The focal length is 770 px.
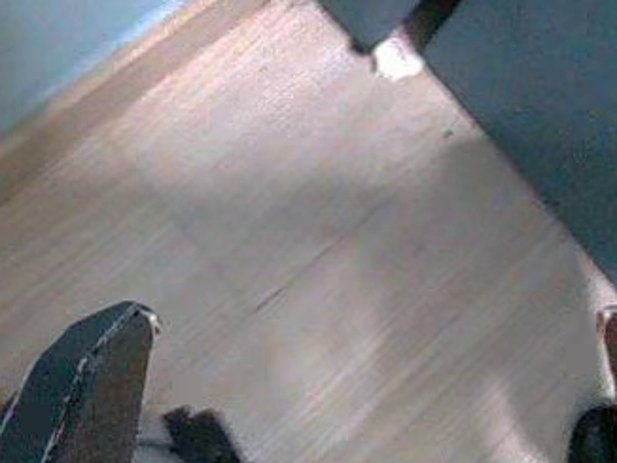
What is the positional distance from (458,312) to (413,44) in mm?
217

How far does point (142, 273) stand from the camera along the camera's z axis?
55.0 centimetres

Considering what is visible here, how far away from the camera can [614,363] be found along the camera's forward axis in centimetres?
10.6

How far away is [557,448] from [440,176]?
22.9cm

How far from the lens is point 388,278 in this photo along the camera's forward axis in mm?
584

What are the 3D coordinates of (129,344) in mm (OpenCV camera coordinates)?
(-23, 14, 99)

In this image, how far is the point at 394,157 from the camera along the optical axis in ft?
2.014

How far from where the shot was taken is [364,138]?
24.18 inches

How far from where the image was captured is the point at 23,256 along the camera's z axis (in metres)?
0.534

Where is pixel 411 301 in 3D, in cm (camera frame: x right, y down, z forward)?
(7.7, 5.2, 58.1)

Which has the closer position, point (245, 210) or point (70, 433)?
point (70, 433)

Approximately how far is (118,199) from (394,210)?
20.8cm

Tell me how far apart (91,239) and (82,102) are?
97mm

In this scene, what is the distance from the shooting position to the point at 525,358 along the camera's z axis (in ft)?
1.924

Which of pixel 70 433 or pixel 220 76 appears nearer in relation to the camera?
pixel 70 433

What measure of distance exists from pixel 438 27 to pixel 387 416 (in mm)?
302

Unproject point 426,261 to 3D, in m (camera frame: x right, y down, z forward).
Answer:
(0.091, 0.023, 0.593)

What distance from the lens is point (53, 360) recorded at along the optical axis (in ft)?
0.286

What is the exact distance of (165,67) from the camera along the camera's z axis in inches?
22.30

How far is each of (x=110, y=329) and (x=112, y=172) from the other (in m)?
0.489

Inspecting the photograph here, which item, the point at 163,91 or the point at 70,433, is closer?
the point at 70,433
